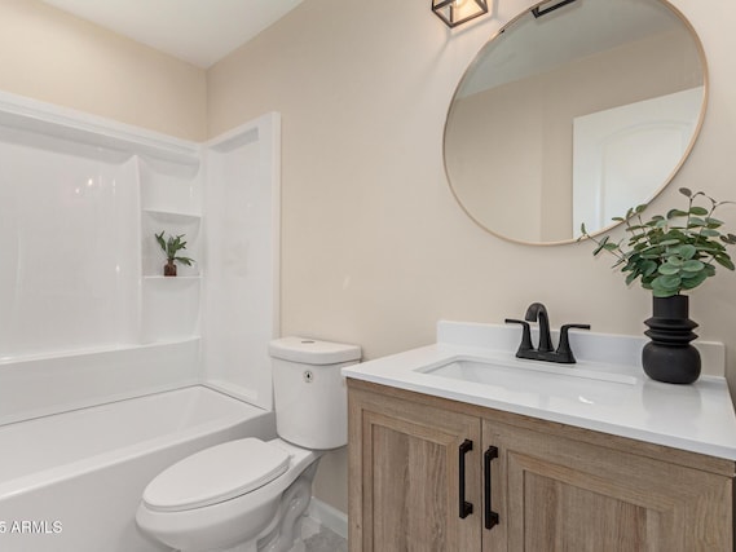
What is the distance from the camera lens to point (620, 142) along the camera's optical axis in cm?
116

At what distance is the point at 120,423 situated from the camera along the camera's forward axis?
2314mm

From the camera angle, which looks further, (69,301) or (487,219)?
(69,301)

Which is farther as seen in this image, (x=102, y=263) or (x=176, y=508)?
(x=102, y=263)

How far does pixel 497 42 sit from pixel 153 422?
2.50 metres

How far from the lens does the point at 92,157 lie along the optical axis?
238cm

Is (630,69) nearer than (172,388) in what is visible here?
Yes

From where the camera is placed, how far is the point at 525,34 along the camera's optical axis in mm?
1332

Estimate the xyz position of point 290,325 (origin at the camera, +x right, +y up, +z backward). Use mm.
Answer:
(-389, -249, -2152)

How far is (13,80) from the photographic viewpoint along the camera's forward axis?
207cm

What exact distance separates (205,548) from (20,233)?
5.88ft

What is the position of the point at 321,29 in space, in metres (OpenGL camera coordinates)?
(-0.22, 1.17, -2.01)

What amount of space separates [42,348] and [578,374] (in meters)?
2.48

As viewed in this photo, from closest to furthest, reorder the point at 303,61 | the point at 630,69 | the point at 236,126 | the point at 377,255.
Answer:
the point at 630,69, the point at 377,255, the point at 303,61, the point at 236,126

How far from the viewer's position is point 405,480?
1019 mm

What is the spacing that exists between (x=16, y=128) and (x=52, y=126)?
0.16 metres

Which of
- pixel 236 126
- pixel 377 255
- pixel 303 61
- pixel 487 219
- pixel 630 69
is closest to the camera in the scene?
pixel 630 69

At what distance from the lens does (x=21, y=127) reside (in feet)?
7.01

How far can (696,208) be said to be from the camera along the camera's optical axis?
926 millimetres

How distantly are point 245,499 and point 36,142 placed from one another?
2.06 meters

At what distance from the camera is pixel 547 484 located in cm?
78

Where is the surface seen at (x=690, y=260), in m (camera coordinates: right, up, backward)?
(0.70, 0.03, -0.88)

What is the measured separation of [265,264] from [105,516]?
1253mm
